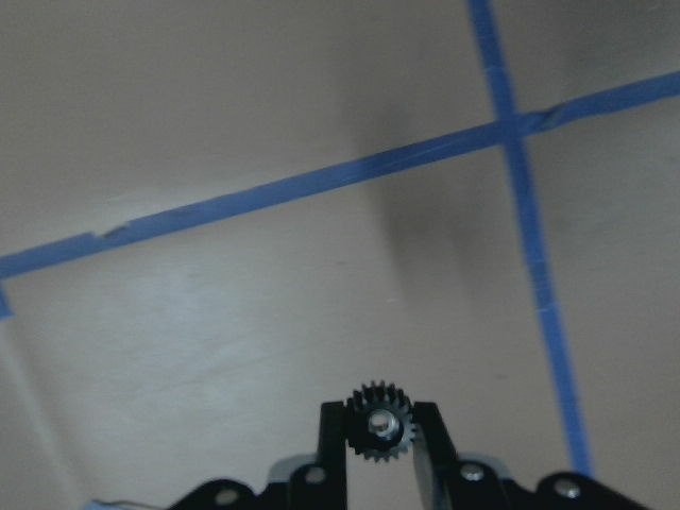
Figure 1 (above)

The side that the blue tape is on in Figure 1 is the right.
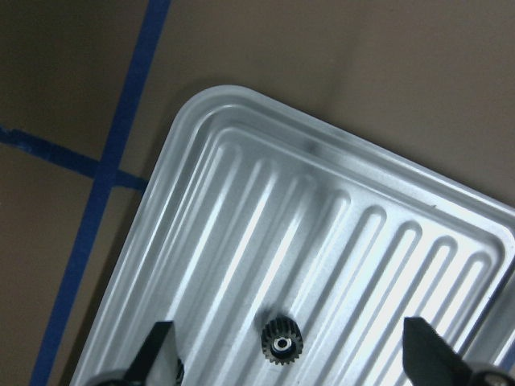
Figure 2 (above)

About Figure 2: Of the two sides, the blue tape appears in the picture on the left.
